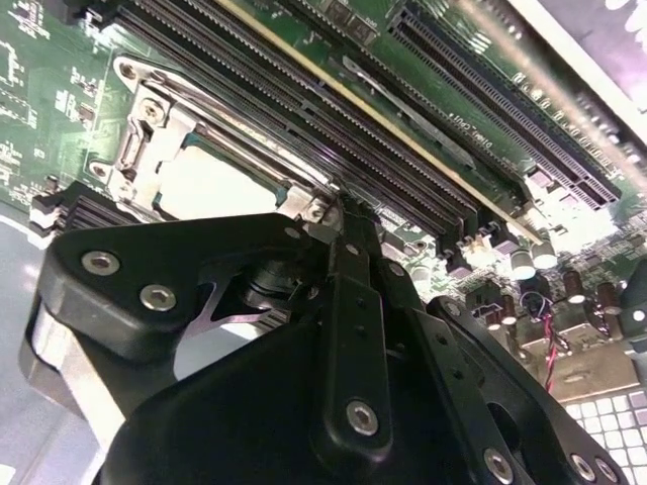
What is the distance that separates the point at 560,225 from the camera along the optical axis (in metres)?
0.146

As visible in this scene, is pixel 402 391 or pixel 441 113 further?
pixel 441 113

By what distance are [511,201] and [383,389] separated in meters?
0.087

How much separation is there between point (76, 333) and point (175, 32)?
9.3 cm

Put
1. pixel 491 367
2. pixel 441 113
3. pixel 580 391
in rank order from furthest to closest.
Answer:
pixel 580 391 > pixel 441 113 > pixel 491 367

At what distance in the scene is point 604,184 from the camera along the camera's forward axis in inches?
4.73

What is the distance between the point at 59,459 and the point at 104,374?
0.476 feet

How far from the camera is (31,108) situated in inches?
6.04

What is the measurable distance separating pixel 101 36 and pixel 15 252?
0.422ft

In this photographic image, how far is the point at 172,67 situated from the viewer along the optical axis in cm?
12.9

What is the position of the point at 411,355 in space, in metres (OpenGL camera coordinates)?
(0.020, -0.026, -0.090)

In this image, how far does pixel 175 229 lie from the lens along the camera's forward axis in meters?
0.089

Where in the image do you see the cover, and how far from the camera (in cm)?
[177,130], 14.0 cm

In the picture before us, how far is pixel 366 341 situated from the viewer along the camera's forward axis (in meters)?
0.080

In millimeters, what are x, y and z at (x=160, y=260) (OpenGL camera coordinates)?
(-32, -4, -79)

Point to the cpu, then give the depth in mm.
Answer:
(207,182), 154 mm

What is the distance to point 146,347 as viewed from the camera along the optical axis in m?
0.067

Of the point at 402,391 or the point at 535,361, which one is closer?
the point at 402,391

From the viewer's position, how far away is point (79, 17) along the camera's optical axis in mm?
106
